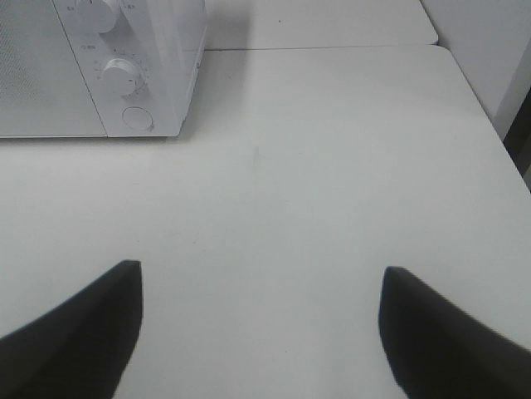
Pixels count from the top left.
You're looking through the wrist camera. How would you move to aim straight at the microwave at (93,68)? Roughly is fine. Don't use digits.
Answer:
Left seven inches, up one inch
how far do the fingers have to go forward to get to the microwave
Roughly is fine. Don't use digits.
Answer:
Fifteen inches
